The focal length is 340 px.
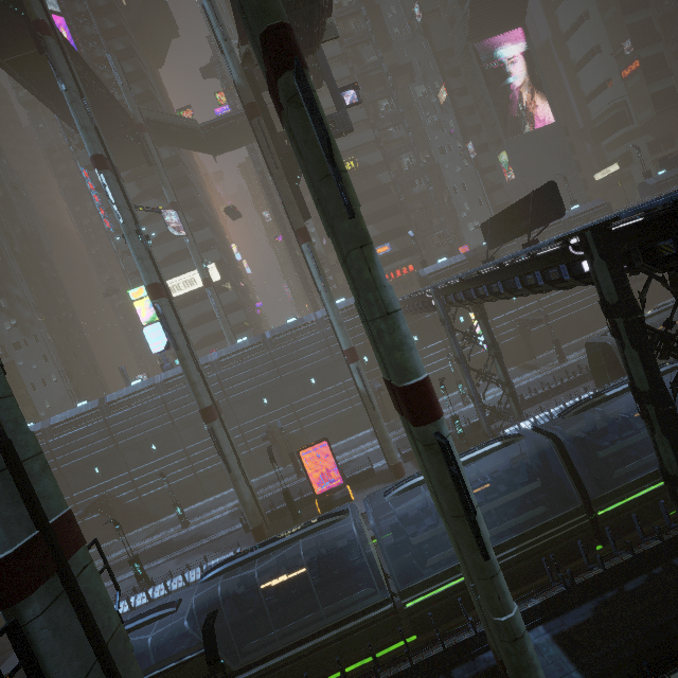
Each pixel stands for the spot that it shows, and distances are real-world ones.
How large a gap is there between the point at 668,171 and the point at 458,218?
24098 millimetres

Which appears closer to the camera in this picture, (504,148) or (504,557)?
(504,557)

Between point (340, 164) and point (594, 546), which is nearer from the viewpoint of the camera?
point (340, 164)

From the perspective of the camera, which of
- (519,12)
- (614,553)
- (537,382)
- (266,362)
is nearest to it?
(614,553)

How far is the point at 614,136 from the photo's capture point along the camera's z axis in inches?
2424

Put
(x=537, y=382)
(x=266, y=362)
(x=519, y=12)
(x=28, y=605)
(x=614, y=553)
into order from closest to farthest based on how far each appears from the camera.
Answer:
(x=28, y=605), (x=614, y=553), (x=537, y=382), (x=266, y=362), (x=519, y=12)

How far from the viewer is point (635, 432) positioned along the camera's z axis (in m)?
14.3

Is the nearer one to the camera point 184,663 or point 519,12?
point 184,663

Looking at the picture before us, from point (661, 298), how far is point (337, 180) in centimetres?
4996

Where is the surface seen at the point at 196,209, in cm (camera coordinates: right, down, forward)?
(-1939, -1766, 4612)

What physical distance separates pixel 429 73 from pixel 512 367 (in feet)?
144

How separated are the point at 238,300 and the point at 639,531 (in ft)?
148

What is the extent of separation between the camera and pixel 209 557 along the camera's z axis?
73.5ft

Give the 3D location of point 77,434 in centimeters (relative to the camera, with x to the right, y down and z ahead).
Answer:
(-2650, 973, 3441)

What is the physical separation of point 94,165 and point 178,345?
505 inches

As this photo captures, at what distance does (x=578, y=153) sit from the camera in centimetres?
6925

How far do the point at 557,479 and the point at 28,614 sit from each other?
17.4m

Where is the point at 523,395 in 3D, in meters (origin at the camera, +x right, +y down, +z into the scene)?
(16.37, 5.02, 30.02)

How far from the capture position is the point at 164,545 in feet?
95.7

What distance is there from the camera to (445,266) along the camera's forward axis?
38.0 metres

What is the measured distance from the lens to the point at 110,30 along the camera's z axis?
4497 cm

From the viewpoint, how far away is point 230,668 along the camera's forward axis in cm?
1216

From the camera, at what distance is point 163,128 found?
39.5m
